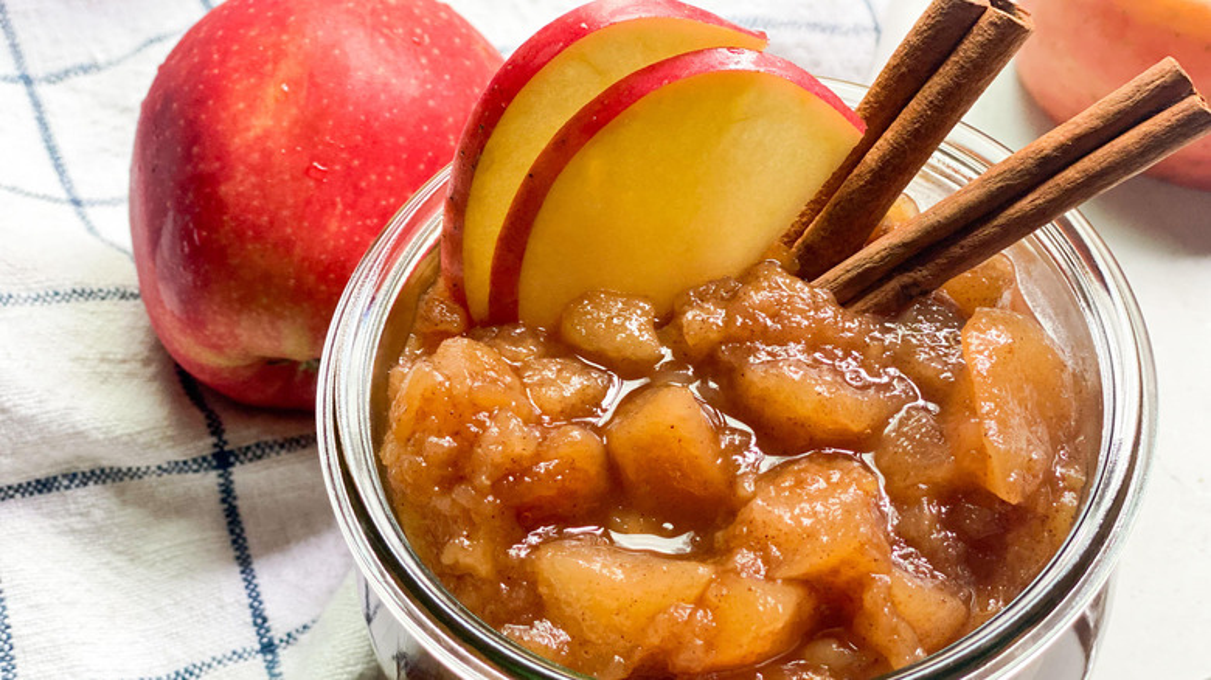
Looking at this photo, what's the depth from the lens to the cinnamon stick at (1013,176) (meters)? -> 0.218
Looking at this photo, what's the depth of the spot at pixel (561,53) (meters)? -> 0.205
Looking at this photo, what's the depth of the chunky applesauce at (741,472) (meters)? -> 0.203
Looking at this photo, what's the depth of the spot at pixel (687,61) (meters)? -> 0.207
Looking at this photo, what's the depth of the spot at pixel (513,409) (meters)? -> 0.202
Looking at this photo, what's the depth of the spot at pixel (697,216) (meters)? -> 0.216
